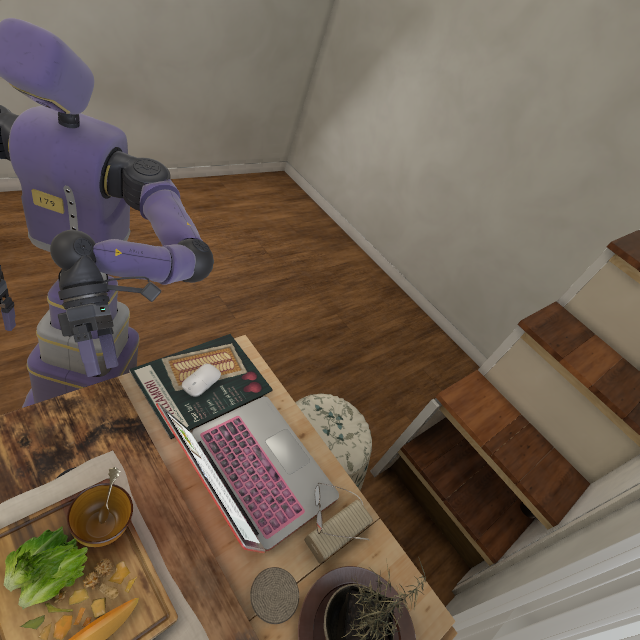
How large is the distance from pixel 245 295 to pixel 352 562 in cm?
176.6

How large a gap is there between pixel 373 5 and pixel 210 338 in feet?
7.157

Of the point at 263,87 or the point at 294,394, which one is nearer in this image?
the point at 294,394

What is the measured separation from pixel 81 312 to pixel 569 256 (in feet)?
7.418

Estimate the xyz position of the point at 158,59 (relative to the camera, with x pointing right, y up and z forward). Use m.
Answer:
(-0.891, 1.437, 2.529)

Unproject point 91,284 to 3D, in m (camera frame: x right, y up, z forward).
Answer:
(-0.340, 0.053, 0.682)

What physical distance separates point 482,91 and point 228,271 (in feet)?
5.469

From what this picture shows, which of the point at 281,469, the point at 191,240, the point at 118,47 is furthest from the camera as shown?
the point at 118,47

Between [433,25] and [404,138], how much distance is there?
1.929ft

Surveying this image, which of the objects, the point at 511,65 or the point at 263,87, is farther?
the point at 263,87

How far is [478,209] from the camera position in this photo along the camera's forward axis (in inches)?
100.64

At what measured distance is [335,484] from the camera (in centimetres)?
113.5

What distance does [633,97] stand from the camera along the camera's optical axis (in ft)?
6.269

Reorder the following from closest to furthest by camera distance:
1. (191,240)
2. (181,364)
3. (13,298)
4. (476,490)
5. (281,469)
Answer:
1. (191,240)
2. (281,469)
3. (181,364)
4. (476,490)
5. (13,298)

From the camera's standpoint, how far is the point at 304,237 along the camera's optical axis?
10.352ft

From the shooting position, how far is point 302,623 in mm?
894

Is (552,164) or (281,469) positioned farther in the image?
(552,164)

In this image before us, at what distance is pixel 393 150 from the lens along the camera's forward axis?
113.37 inches

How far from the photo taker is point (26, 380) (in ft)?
6.020

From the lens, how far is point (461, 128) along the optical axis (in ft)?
8.227

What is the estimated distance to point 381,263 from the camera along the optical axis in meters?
3.186

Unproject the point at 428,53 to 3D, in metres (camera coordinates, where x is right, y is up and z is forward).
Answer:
(0.600, 1.475, 2.538)

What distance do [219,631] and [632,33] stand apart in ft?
8.132
